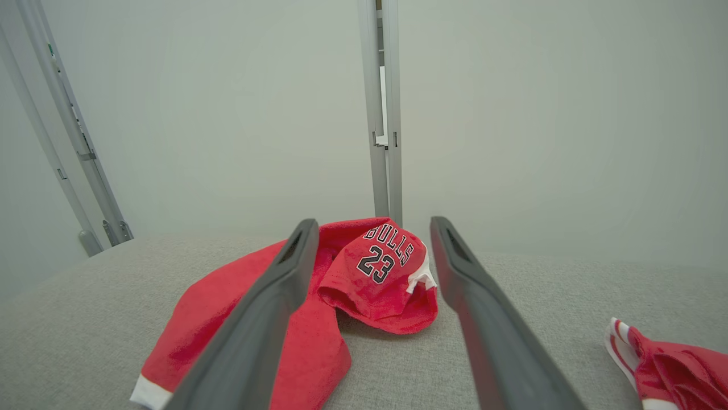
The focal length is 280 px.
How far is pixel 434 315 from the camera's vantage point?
0.267 metres

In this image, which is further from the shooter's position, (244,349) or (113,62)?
(113,62)

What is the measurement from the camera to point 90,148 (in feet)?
3.125

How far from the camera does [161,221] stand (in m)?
0.994

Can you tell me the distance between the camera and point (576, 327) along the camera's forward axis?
0.266 meters

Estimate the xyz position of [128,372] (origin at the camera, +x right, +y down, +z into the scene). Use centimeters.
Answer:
(-22.5, 16.2, 25.8)

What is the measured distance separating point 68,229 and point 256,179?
69.0 centimetres

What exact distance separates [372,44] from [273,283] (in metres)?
0.660

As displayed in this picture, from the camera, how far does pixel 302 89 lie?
695 mm

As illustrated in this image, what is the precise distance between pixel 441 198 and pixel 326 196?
312 mm

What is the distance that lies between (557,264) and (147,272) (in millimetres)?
593

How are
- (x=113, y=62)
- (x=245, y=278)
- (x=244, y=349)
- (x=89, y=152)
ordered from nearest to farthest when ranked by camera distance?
(x=244, y=349), (x=245, y=278), (x=113, y=62), (x=89, y=152)

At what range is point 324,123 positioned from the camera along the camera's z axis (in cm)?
71.4

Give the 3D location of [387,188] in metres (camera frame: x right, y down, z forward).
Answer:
(0.065, -0.039, 0.735)

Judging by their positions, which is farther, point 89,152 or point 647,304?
point 89,152

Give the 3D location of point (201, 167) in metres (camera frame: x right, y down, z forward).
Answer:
(-0.500, -0.112, 0.861)

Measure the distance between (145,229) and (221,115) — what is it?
59.8 centimetres

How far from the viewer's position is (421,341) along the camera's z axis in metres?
0.264

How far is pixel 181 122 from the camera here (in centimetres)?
82.0

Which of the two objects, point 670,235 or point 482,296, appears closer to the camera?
point 482,296

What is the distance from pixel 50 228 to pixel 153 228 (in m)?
0.282

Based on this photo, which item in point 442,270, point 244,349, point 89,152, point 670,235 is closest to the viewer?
point 244,349

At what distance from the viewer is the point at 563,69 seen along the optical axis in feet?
1.770
